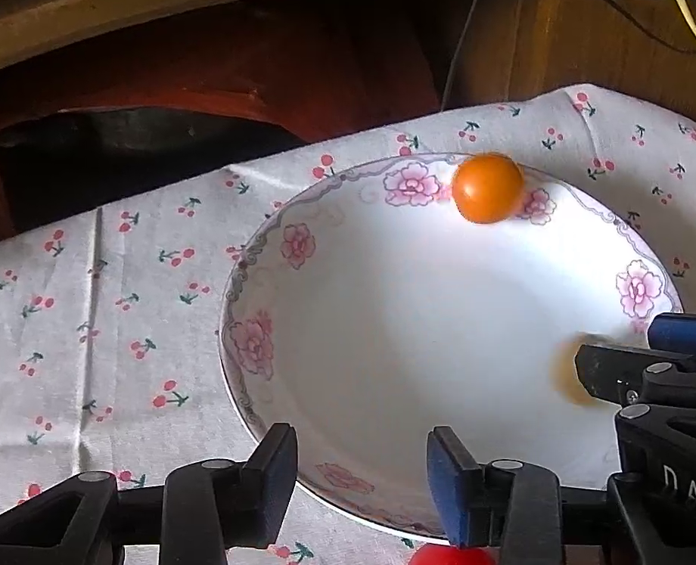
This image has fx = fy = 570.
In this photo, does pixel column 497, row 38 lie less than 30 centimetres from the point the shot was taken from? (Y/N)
N
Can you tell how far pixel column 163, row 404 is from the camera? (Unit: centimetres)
22.3 centimetres
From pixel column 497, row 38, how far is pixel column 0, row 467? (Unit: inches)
15.2 inches
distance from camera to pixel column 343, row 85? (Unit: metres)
0.377 metres
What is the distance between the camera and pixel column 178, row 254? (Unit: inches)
11.1 inches
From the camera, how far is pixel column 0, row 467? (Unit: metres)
0.200 metres
